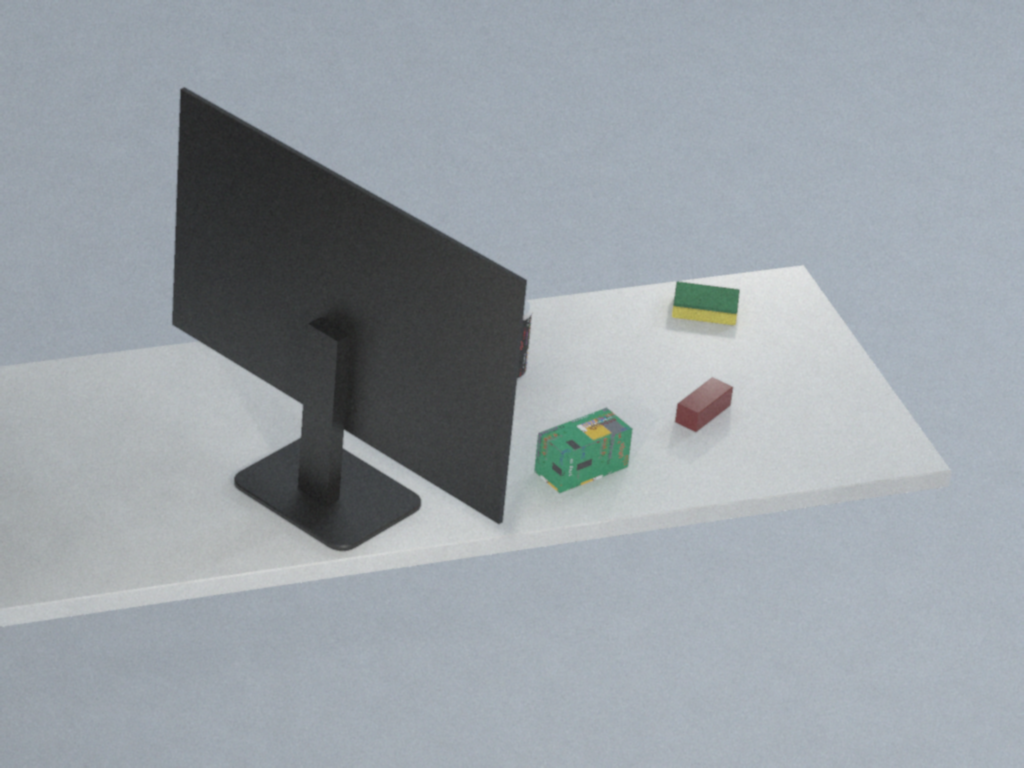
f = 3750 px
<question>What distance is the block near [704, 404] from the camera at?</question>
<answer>527 cm</answer>
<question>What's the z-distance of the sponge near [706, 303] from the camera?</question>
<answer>550 cm</answer>
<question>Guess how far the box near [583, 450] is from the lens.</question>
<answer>511 cm</answer>
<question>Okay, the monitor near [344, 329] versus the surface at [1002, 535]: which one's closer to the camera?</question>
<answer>the monitor near [344, 329]</answer>
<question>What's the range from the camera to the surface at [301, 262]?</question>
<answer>492 cm</answer>
